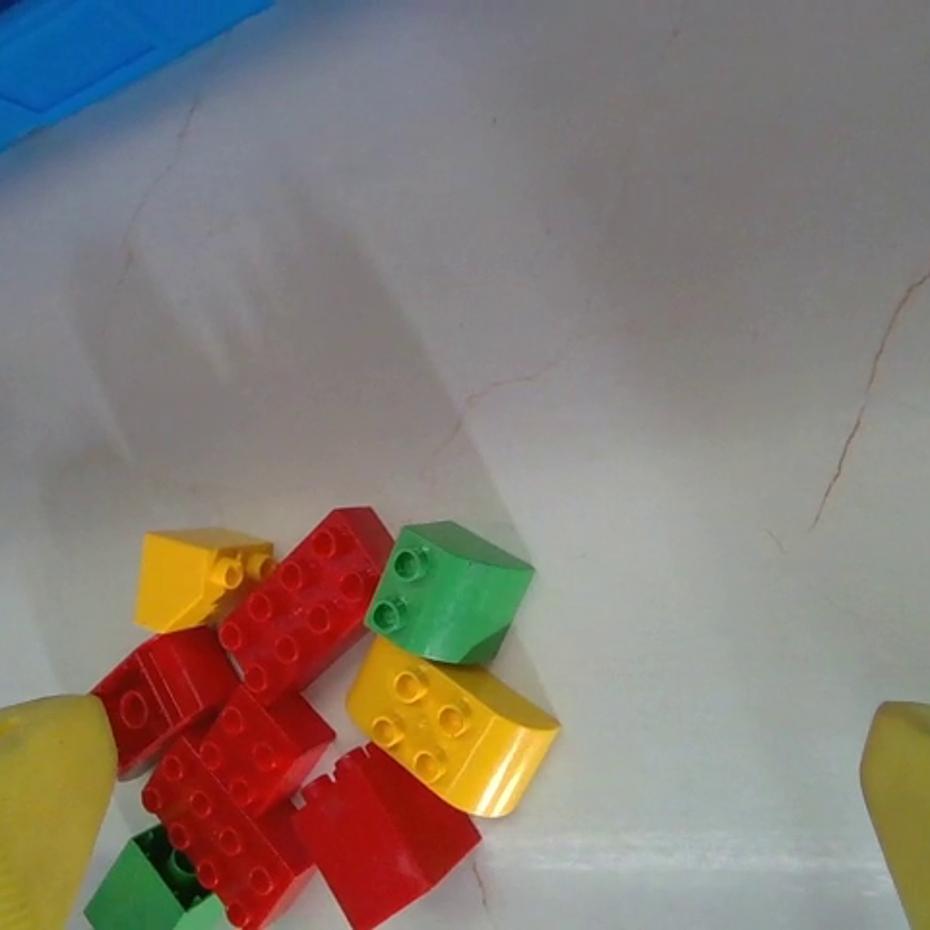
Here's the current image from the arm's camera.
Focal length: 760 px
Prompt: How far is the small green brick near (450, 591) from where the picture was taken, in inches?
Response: 8.2 inches

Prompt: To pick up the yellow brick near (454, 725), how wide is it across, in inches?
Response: 1.3 inches

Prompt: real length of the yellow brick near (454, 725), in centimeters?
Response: 5.8 centimeters

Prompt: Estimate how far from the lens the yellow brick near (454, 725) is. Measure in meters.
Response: 0.213 meters

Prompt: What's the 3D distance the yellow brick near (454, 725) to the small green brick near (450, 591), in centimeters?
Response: 3.8 centimeters

